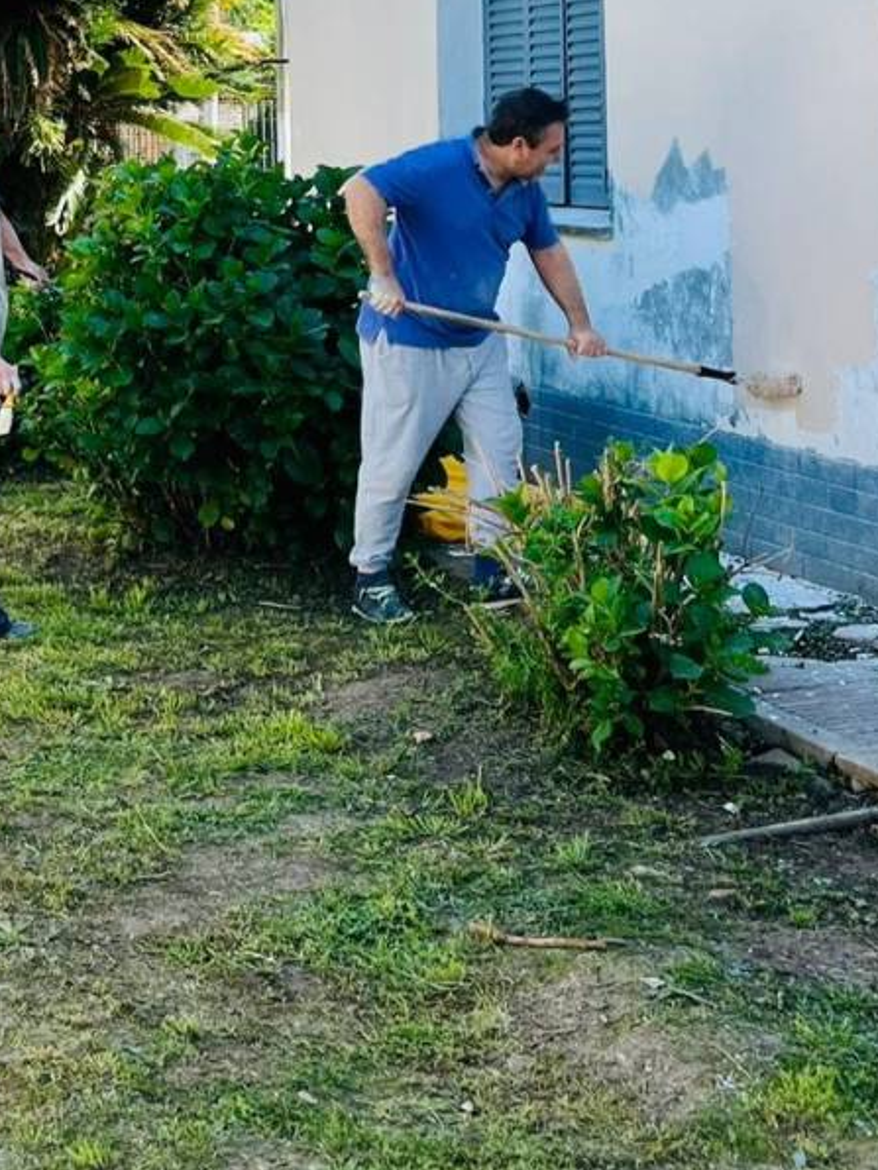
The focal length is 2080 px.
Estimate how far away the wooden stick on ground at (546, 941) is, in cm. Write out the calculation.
Endpoints: (469, 929), (623, 947)
Physical span: about 29.9 cm
Apparent span = sqrt((623 - 469)^2 + (947 - 929)^2) = 155 px
Distance = focal length * physical span / apparent span = 2080 * 29.9 / 155 = 401.2 cm
